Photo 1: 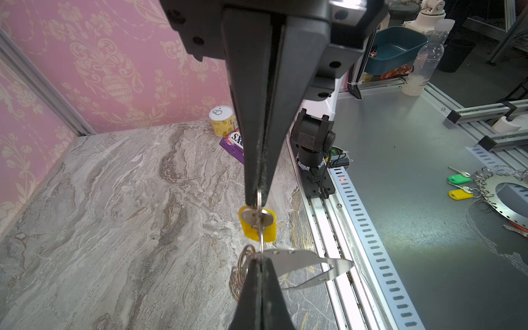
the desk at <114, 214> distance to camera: 450 mm
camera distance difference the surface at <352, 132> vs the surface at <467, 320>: 276 mm
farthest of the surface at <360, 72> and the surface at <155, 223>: The surface at <360, 72>
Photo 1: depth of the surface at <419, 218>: 391 mm
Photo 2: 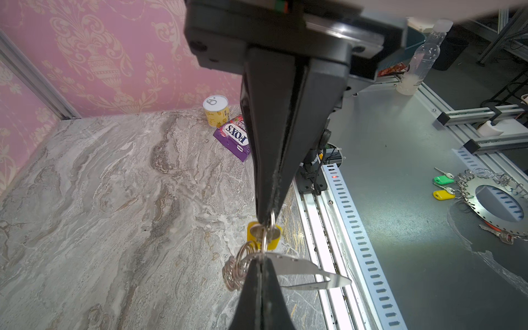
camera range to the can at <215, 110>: 535 mm
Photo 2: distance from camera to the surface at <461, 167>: 484 mm
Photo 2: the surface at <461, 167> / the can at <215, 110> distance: 674 mm
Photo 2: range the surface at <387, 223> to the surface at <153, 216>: 519 mm
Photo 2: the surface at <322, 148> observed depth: 378 mm
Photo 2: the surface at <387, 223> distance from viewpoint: 403 mm
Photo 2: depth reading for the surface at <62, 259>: 371 mm
